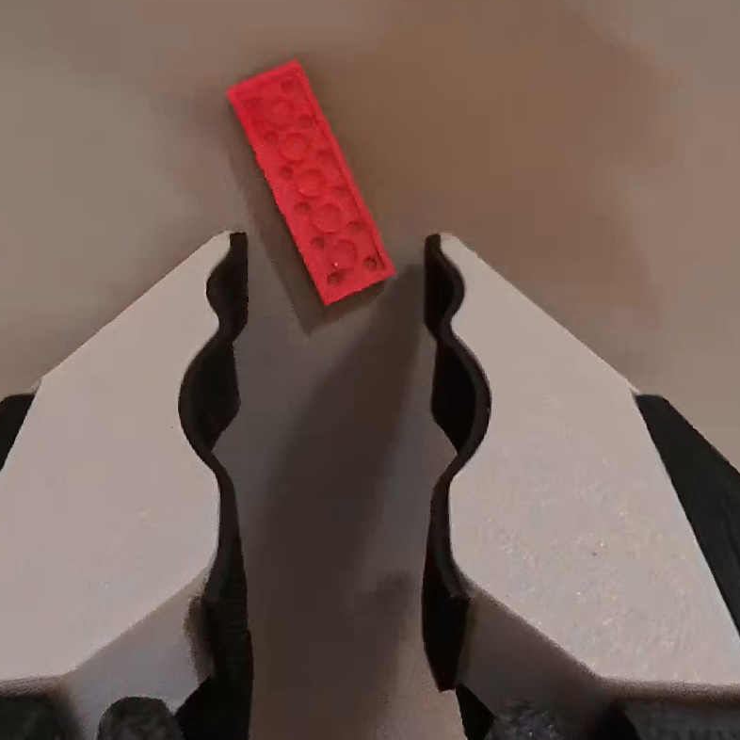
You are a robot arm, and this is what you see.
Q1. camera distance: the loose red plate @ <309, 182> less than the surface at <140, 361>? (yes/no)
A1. No

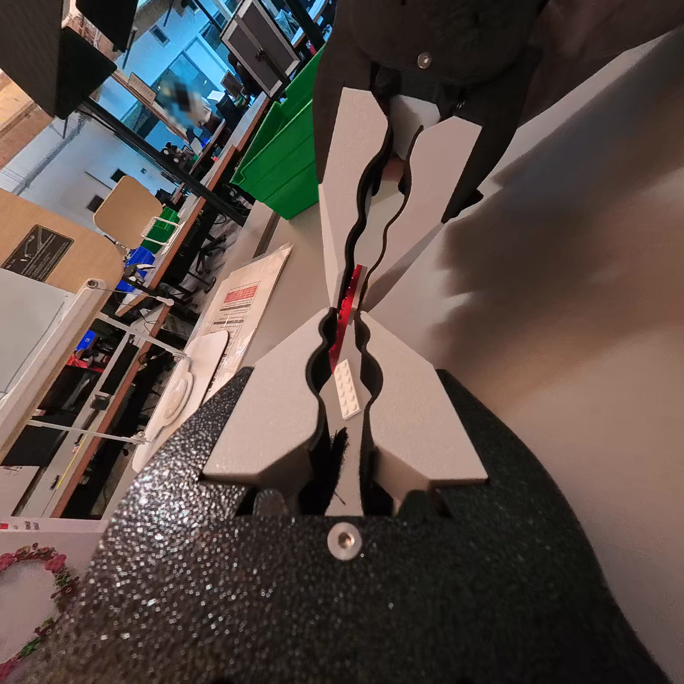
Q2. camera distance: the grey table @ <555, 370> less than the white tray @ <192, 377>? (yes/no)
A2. Yes

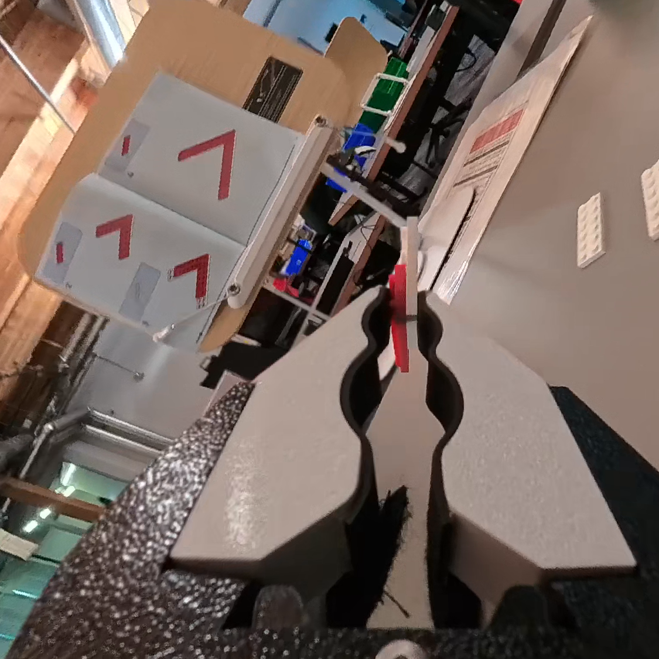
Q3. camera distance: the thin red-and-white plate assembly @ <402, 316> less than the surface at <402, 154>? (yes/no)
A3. Yes

